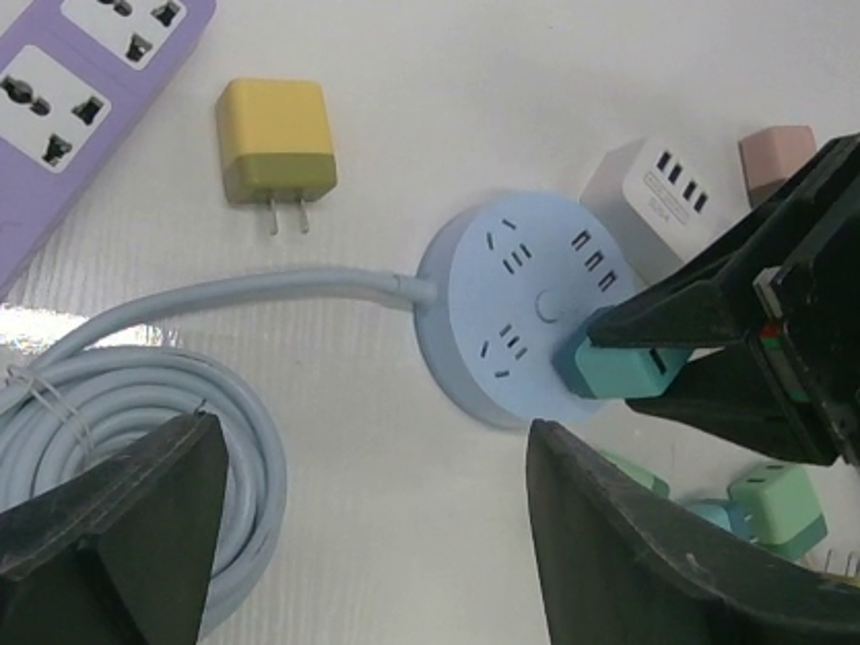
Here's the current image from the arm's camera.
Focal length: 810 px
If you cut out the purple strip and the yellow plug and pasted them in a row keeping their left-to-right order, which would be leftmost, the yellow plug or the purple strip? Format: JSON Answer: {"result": "the purple strip"}
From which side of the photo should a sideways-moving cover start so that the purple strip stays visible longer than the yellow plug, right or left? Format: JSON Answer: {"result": "right"}
